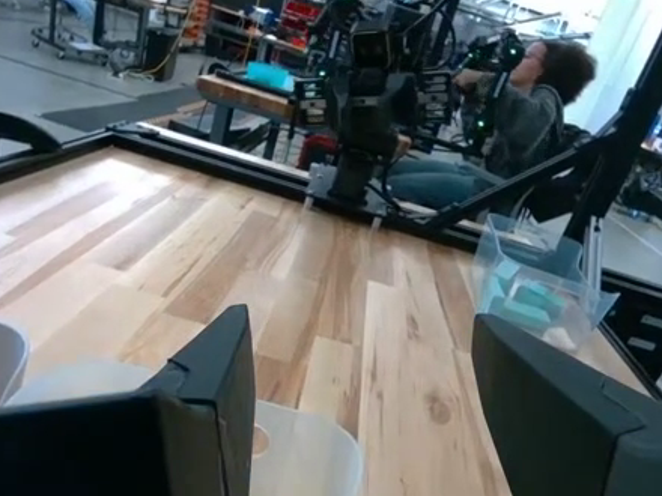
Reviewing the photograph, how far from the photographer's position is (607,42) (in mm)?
3720

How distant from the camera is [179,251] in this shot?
0.511 metres

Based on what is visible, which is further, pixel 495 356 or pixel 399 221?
pixel 399 221

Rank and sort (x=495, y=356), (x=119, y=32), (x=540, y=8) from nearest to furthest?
(x=495, y=356) < (x=540, y=8) < (x=119, y=32)

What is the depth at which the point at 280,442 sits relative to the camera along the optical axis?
0.221 m

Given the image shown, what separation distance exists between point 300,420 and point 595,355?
1.507 feet

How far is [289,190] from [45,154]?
0.324 meters

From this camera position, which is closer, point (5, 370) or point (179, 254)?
point (5, 370)

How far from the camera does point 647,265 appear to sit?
12.176 feet

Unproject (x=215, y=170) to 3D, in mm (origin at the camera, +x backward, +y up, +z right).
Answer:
(-763, 119, -176)

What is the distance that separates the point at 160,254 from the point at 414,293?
28.3cm

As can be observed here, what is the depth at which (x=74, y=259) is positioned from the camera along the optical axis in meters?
0.443

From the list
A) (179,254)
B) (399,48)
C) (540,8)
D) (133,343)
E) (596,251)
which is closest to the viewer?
(133,343)

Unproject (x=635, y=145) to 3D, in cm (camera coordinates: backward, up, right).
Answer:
(-69.1, 15.2, 44.9)

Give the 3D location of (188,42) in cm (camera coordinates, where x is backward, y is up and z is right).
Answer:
(-504.4, 209.0, -144.0)

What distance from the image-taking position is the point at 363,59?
22.76 inches

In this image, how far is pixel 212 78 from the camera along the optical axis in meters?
1.765

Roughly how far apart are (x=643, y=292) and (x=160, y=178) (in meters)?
0.768

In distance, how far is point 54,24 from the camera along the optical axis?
4914 millimetres

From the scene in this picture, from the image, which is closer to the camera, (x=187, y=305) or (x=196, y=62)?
(x=187, y=305)

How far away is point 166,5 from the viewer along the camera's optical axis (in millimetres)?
4546

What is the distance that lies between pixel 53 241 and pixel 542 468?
48.8 centimetres

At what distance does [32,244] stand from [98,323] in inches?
5.27
